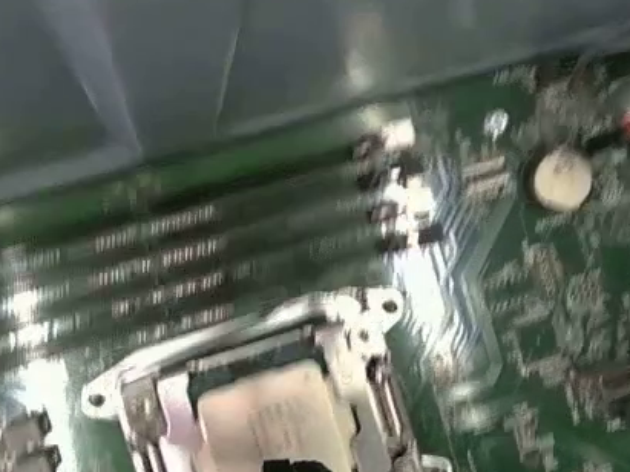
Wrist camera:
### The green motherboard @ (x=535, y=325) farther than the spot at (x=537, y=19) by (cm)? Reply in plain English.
My estimate is 4.1 cm.

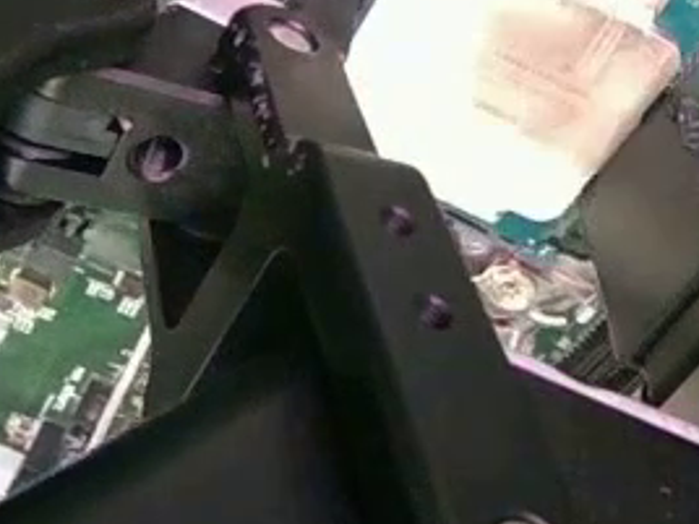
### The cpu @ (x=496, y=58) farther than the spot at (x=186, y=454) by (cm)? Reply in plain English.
My estimate is 7.1 cm.

